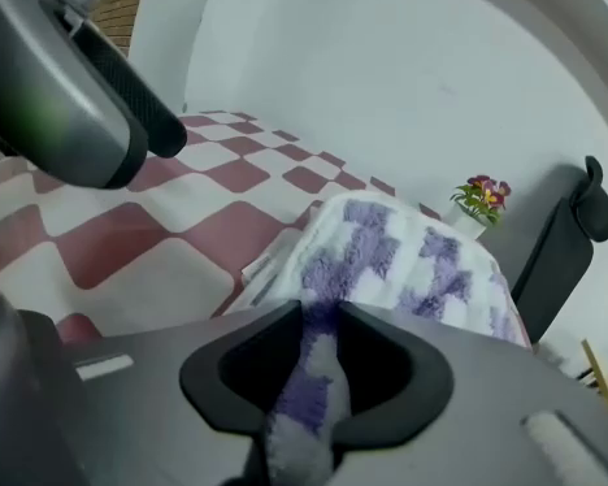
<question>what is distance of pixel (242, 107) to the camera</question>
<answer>Estimated at 51.4cm.</answer>
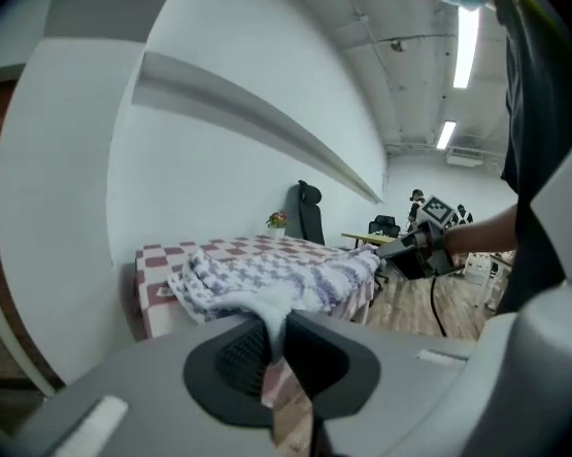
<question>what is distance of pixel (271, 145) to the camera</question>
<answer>Estimated at 94.5cm.</answer>
